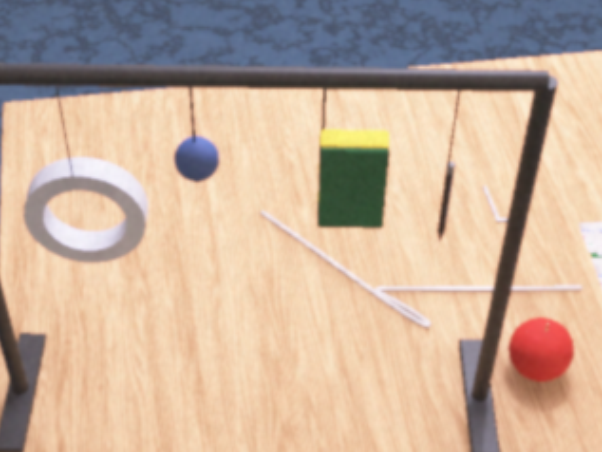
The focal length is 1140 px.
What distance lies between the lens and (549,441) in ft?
3.959

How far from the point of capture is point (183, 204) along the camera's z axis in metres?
1.458

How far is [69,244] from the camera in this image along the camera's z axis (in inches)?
42.39

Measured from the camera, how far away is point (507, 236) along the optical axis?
1.055 m

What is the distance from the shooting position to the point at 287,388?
1252mm
